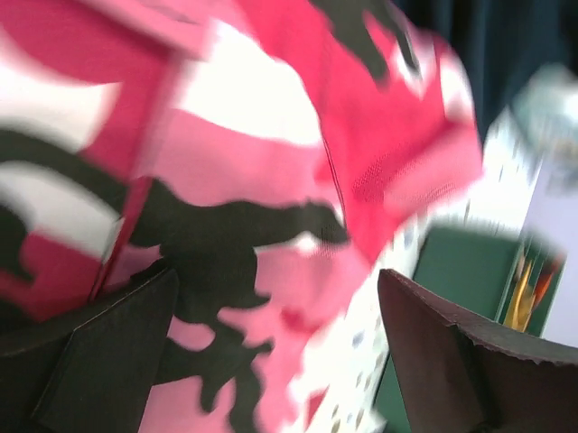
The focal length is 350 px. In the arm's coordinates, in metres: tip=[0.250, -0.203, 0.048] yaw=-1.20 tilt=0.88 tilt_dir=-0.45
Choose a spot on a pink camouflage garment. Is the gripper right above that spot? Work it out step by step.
Pink camouflage garment: pixel (233, 171)
Where the gripper would land: (258, 268)
Gap right in the image ≈ -0.016 m
Gap up in the image ≈ 0.045 m
Image right, in the arm's axes = (cos(yaw), sin(yaw)) = (cos(-1.20), sin(-1.20)) = (0.362, -0.932)
Image up, in the arm's axes = (-sin(yaw), cos(yaw)) = (0.932, 0.362)
Move = gap right × image right + gap up × image up = -0.016 × (0.362, -0.932) + 0.045 × (0.932, 0.362) = (0.036, 0.031) m
Goal = tip + move = (0.250, -0.203) + (0.036, 0.031) = (0.286, -0.172) m
Distance to move = √(0.036² + 0.031²) = 0.048 m
Lined up (within 0.02 m)? 0.048 ≥ 0.02, so no
